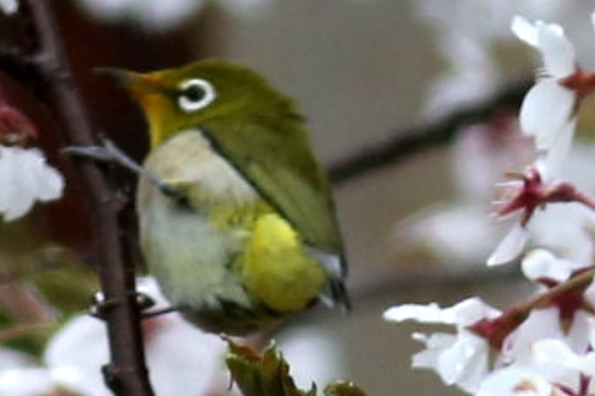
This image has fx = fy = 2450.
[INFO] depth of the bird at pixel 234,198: 0.577m
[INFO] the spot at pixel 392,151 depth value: 0.806m
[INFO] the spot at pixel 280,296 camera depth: 0.562m
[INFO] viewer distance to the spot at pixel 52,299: 0.660m
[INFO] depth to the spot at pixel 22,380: 0.583m
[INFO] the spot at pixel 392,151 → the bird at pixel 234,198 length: 0.235m
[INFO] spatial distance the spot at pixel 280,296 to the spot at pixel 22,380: 0.068m
